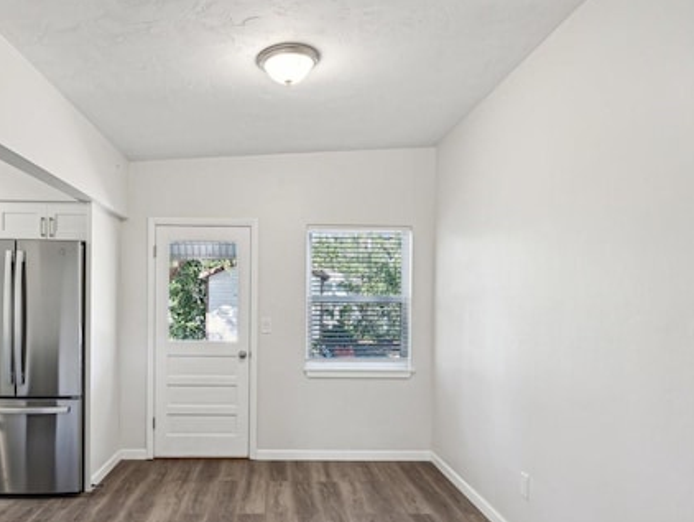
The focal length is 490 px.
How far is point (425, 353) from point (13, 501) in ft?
10.8

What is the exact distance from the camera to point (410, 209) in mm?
4392

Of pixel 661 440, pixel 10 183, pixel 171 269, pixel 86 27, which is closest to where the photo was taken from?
pixel 661 440

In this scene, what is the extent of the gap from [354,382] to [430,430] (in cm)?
77

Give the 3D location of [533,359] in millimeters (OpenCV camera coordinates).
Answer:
(958, 530, 2676)

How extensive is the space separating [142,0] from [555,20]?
1.88 meters

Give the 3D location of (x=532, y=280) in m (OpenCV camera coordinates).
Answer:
(0.96, 0.12, 2.76)

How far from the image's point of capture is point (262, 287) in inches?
163

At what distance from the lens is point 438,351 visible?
4.15 meters

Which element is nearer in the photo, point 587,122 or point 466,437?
point 587,122

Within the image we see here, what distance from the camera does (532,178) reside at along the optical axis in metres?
2.82

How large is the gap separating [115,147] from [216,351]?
1.83 meters

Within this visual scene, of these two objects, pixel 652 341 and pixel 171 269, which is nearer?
pixel 652 341

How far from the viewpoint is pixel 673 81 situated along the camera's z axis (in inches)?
75.3

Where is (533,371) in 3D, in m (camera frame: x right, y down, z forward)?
(0.96, 0.59, 2.67)

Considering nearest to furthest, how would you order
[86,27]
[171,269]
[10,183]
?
[86,27], [10,183], [171,269]

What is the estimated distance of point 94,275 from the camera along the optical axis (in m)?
3.37

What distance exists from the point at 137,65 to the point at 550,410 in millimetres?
2740

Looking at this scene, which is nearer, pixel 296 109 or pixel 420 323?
pixel 296 109

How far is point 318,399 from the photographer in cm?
412

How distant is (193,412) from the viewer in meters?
3.98

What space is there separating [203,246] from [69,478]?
81.0 inches

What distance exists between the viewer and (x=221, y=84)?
9.51 ft
